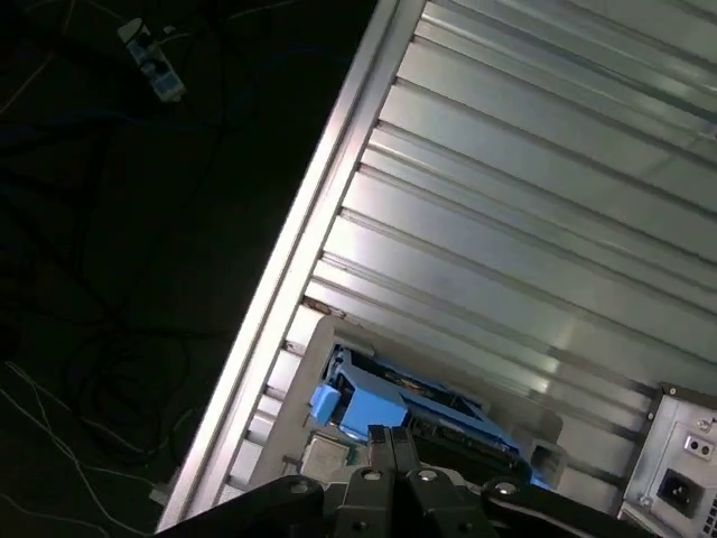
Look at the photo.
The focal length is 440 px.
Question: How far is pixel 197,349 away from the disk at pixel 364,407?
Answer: Roughly 1.067 meters.

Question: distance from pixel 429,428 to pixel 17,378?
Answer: Roughly 1.358 meters.

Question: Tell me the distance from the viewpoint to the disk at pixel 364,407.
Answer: Roughly 0.205 meters.

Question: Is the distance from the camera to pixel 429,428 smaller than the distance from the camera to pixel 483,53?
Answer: Yes.

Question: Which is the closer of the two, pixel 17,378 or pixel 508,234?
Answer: Pixel 508,234.

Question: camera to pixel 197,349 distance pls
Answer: Roughly 1.173 meters.

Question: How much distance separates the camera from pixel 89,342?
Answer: Roughly 1.168 meters.

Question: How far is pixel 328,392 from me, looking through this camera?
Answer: Roughly 0.200 meters.

